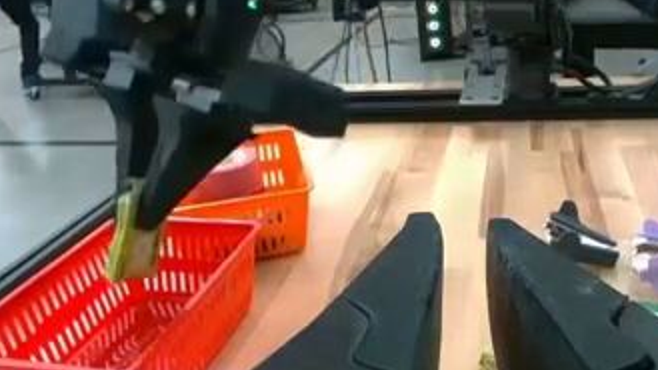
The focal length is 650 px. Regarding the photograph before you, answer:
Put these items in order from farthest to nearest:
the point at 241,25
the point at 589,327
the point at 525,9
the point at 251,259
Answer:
1. the point at 525,9
2. the point at 251,259
3. the point at 241,25
4. the point at 589,327

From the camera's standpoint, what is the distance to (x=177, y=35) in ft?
1.070

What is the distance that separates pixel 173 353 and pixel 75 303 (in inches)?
4.12

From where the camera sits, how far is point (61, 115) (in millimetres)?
3593

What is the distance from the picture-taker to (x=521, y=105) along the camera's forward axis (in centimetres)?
79.5

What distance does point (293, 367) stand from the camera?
0.206 feet

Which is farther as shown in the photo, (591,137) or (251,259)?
(591,137)

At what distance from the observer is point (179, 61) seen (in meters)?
0.332

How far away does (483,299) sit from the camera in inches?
18.68

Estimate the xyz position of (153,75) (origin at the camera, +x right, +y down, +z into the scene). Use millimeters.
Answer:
(-86, -55, 328)

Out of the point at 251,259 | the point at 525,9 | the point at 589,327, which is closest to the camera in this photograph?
the point at 589,327

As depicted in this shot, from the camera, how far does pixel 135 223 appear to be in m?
0.373

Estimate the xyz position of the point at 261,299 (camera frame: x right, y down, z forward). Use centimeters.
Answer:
(-5.0, 8.5, 50.9)

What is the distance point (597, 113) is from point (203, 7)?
1.998 ft

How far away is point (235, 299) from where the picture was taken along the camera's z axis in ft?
1.521

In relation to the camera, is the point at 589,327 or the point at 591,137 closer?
the point at 589,327

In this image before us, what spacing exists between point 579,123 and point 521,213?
261 mm

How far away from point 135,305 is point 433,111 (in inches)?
18.57

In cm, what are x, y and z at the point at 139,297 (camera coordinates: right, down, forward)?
(-13.7, 8.1, 50.1)

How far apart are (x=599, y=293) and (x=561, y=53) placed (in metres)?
0.785

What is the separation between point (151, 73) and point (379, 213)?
0.329m

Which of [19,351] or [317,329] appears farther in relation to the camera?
[19,351]

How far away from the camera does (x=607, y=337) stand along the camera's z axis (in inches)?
2.54
